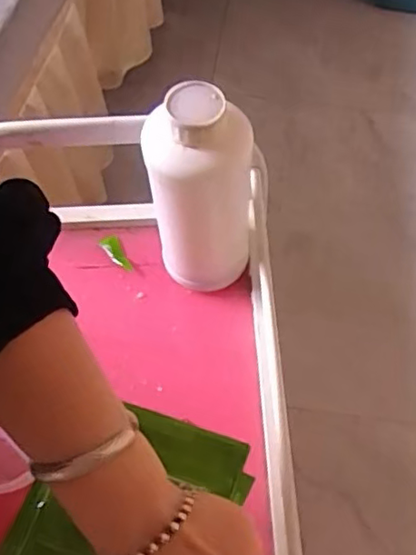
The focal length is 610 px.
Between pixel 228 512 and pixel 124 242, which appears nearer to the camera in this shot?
pixel 228 512

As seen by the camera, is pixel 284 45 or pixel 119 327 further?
pixel 284 45

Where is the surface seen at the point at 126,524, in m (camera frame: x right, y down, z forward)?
(-0.044, 0.135, 0.335)

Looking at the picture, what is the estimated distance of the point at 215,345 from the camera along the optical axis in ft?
1.97

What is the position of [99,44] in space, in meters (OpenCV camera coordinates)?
(-0.255, -0.553, 1.463)

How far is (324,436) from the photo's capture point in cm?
125.3

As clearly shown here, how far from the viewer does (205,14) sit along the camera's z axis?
182.3 cm

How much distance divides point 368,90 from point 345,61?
11.6 centimetres

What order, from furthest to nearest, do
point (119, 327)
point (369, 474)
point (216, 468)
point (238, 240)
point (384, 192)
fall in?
point (384, 192), point (369, 474), point (119, 327), point (238, 240), point (216, 468)

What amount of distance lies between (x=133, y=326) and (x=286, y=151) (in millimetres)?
1141

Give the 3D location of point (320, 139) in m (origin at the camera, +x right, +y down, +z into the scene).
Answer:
(0.313, -0.383, 1.658)

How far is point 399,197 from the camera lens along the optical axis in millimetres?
1590

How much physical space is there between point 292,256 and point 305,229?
0.301ft

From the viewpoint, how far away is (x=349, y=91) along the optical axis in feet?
5.55

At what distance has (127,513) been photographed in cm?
33.6

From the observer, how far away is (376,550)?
3.802 ft

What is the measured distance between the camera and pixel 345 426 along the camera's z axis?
1259 millimetres

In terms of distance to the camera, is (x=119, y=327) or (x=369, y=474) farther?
(x=369, y=474)

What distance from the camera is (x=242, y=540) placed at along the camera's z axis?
350mm

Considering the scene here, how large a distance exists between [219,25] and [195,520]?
1705 mm

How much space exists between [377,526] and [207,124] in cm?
100.4

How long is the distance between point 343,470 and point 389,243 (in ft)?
2.00

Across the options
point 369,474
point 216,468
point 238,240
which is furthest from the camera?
point 369,474
